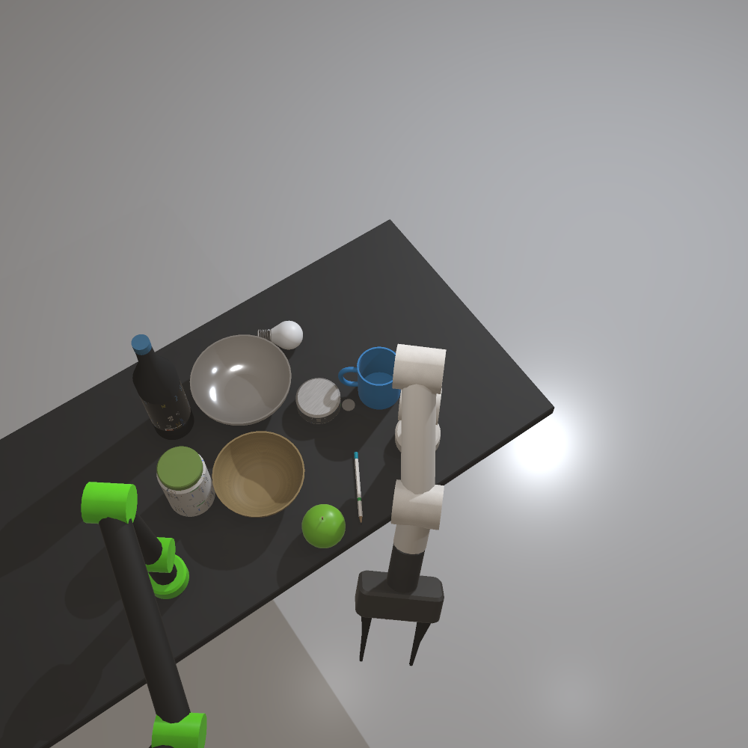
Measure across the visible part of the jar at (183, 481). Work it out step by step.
Actual span: about 8.2 cm
Endpoints: (163, 492), (207, 470)
Span in pixels = sqrt((207 - 163)^2 + (492 - 470)^2) = 49 px
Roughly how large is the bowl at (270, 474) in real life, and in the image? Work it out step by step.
Actual span: about 16.4 cm
Endpoints: (212, 474), (304, 474)
Span in pixels = 304 - 212 = 92 px
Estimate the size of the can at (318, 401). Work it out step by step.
Actual span: about 8.9 cm
Endpoints: (318, 378), (318, 423)
Span in pixels = 423 - 378 = 45 px
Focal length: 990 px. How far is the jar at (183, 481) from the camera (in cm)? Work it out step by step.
Depth = focal length * actual span / span in pixels = 990 * 8.2 / 49 = 165.7 cm
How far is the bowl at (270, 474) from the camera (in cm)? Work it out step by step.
Depth = focal length * actual span / span in pixels = 990 * 16.4 / 92 = 176.5 cm
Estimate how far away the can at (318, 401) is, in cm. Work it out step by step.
Depth = focal length * actual span / span in pixels = 990 * 8.9 / 45 = 195.8 cm
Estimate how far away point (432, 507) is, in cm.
140.4
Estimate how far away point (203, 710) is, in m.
2.32
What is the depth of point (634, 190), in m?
3.04
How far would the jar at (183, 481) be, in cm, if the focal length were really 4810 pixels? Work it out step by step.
Depth = focal length * actual span / span in pixels = 4810 * 8.2 / 49 = 804.9 cm
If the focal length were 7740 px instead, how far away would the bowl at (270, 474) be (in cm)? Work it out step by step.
Depth = focal length * actual span / span in pixels = 7740 * 16.4 / 92 = 1379.7 cm
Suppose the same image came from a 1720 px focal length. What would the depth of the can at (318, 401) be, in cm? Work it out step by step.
Depth = focal length * actual span / span in pixels = 1720 * 8.9 / 45 = 340.2 cm
